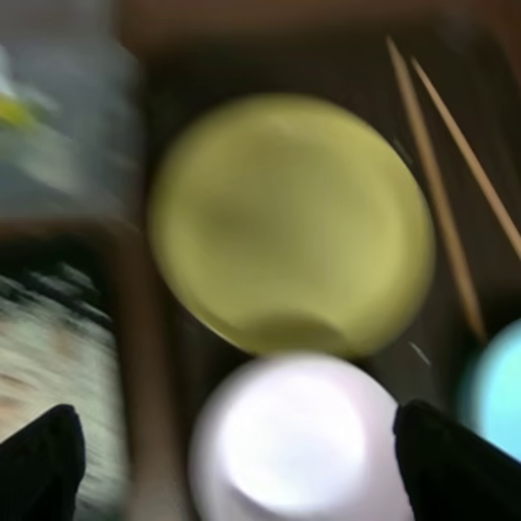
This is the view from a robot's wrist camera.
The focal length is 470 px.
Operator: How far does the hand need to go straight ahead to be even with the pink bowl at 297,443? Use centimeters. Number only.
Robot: 14.4
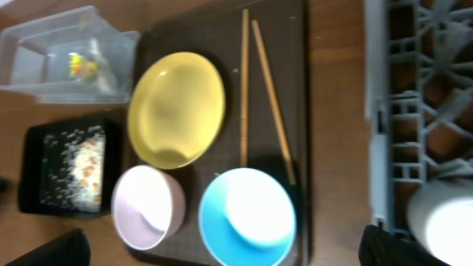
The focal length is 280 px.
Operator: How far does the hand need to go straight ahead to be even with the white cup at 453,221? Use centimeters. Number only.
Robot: 8.7
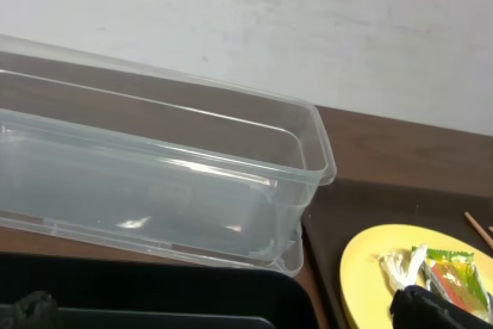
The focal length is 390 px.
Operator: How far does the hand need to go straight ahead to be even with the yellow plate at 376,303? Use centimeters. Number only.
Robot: 16.0
